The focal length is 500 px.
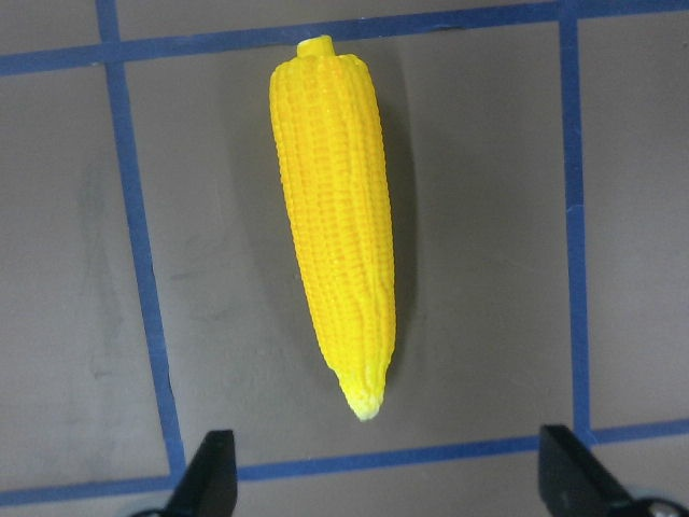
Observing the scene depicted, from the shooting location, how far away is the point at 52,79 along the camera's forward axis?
253 mm

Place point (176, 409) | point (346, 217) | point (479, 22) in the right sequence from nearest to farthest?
point (346, 217) < point (479, 22) < point (176, 409)

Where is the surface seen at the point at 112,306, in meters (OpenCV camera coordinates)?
(-0.128, 0.025, 0.273)

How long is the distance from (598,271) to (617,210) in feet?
0.115

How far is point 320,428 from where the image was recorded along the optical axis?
0.948ft

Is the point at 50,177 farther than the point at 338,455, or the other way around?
the point at 338,455

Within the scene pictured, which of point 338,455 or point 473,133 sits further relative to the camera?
point 338,455

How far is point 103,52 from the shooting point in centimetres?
25.1

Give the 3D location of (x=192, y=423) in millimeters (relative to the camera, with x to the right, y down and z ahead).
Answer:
(-88, 94, 286)

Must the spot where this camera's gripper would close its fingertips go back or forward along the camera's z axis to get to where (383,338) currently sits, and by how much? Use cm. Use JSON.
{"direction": "forward", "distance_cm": 8.4}

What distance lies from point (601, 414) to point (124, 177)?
300 mm

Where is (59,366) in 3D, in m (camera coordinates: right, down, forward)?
(-0.159, 0.059, 0.278)

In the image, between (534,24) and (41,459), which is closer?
(534,24)

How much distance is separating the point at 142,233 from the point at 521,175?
20.5 centimetres

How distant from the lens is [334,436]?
29.0 cm

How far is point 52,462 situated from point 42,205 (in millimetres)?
148

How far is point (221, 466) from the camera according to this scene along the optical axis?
0.428ft

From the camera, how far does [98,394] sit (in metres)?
0.281

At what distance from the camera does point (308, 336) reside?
280 millimetres

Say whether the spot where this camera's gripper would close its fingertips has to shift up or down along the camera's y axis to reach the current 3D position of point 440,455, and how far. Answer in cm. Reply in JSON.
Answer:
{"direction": "down", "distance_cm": 5.7}

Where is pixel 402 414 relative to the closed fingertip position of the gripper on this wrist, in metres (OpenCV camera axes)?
(0.020, 0.031, 0.129)

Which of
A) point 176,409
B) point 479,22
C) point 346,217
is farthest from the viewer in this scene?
point 176,409

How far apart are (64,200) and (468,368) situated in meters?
0.239

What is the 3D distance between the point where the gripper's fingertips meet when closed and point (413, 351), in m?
0.126

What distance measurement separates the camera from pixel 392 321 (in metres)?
0.247

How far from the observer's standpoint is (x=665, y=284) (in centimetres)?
28.2

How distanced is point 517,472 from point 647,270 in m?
0.139
